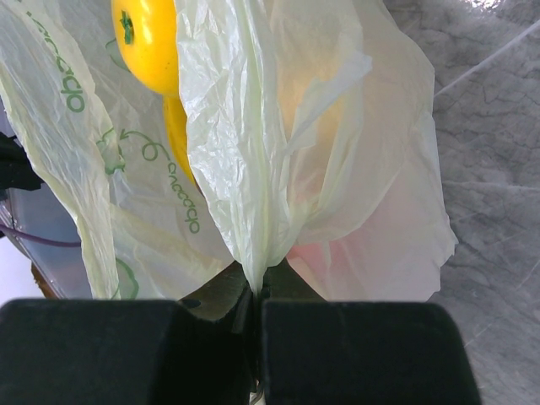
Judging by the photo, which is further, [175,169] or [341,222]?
[175,169]

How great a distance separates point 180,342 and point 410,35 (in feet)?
0.71

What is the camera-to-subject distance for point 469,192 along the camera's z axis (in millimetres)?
203

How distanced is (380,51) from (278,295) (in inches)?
7.01

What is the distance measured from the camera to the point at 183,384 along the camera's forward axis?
0.04 m

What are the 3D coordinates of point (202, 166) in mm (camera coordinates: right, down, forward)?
(-26, -12, 117)

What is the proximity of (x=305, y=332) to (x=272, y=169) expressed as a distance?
0.08 metres

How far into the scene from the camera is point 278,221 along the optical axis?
11.0 cm

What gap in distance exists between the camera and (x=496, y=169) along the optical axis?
0.19 meters

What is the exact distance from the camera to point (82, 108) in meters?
0.22

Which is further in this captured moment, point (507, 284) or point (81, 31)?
point (81, 31)

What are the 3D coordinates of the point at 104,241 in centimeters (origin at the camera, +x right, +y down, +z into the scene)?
(-11.7, 2.8, 22.4)

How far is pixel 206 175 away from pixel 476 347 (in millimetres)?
229

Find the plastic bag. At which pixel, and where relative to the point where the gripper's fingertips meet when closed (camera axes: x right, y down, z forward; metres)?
(278, 126), offset (0.006, -0.042, -0.041)

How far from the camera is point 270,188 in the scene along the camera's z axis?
107 millimetres

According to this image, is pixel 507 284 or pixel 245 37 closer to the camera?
pixel 245 37

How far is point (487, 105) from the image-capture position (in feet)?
0.60

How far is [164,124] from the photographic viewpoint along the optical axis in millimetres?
257
